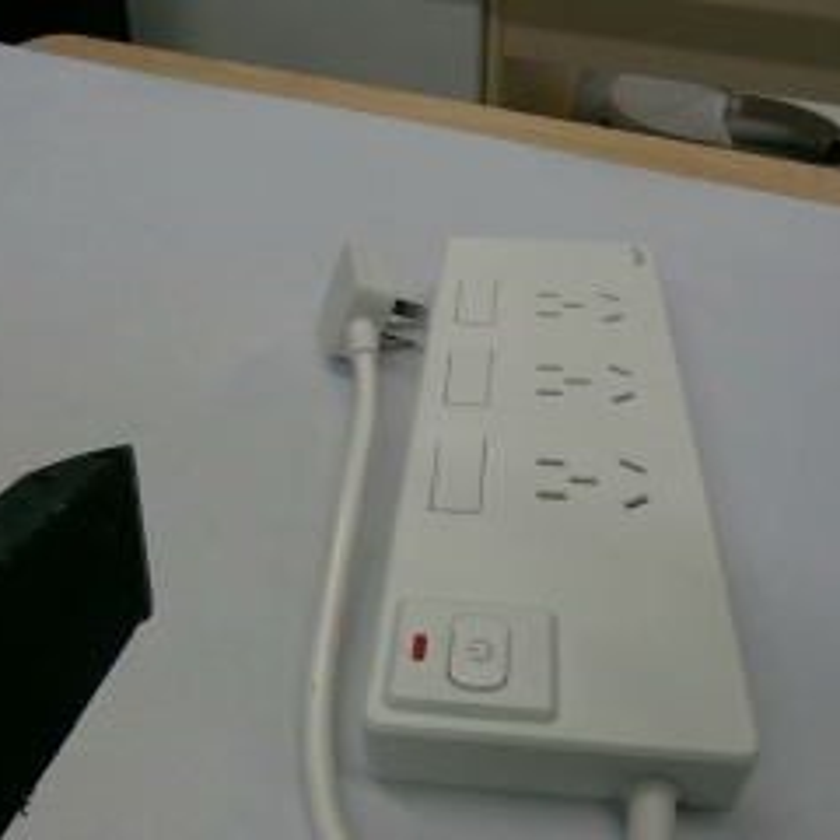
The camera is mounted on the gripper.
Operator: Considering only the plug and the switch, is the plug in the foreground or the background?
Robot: the background
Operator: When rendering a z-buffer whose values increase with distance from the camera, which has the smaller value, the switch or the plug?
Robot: the switch
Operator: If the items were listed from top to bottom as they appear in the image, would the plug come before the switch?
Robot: yes
